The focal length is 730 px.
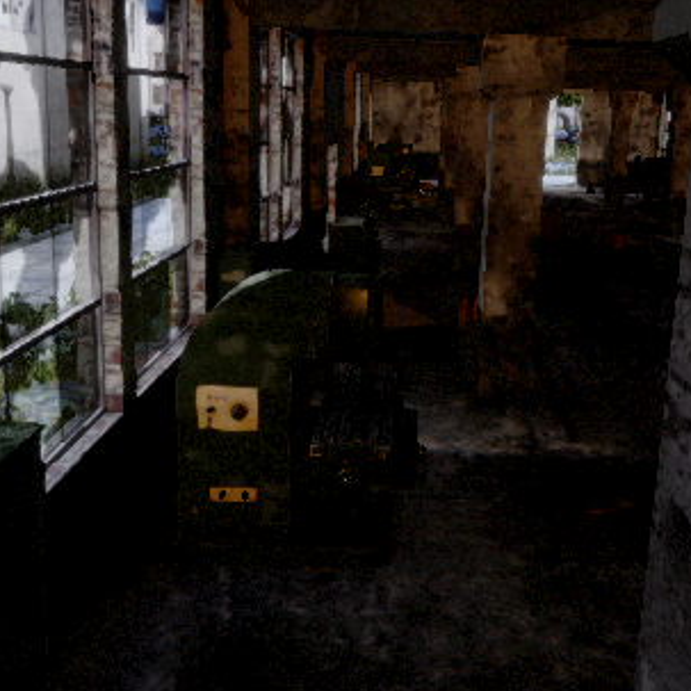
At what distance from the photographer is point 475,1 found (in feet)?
21.8

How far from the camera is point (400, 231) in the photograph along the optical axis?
18.3 metres

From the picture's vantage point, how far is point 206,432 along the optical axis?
5.24 meters

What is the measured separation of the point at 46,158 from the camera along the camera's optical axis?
2399 cm

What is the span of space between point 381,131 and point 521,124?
23.9 metres

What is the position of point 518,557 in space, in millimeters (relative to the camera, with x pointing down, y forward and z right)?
(1495, 5529, 1288)

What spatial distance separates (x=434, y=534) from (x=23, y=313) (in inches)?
296

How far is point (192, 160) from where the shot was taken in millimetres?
6722

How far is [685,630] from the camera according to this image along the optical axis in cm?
198

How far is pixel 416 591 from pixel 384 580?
243 mm

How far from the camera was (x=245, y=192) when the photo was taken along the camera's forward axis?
751 cm

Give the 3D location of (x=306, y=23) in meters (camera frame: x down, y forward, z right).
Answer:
(-3.27, 7.00, -0.39)

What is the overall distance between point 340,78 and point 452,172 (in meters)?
3.86

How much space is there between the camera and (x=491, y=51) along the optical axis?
678 centimetres

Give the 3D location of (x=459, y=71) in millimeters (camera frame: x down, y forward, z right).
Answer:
(-4966, 12398, 2054)

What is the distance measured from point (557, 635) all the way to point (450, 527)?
128 centimetres

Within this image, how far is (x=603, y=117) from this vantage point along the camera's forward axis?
94.0 feet

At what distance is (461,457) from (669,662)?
4872 millimetres
